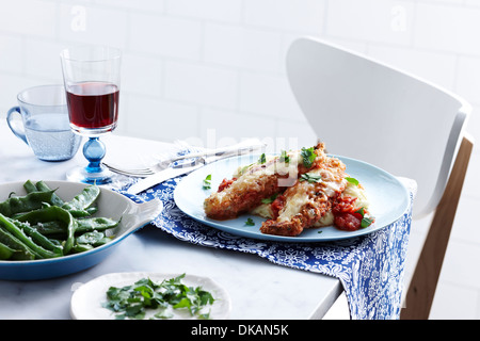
Input: What's the distance to the white plate at [366, 174] from the camera position, in inches? Roughly is fine. Say it as you would aloud.
Output: fifty inches
Input: What's the length of the vector from the knife at [186, 169] to the wine glass at [92, 103], in inches? Roughly is fine. Say it as you would aloud.
Output: six inches
Input: what is distance between the fork at [154, 167] and the white plate at [366, 174]
Use inches. Roughly is fine. Say it as you would aloud.
Output: ten inches
